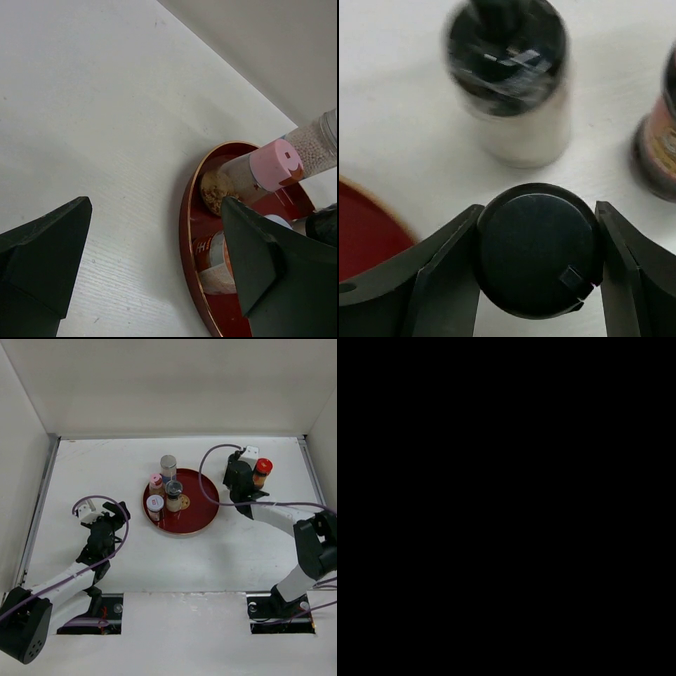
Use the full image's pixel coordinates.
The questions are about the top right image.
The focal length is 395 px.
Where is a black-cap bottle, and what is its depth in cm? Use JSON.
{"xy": [537, 248], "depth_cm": 11.7}
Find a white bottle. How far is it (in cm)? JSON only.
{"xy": [510, 88], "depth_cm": 17.2}
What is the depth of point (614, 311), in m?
0.10
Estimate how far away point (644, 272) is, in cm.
8.2
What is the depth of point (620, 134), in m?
0.28
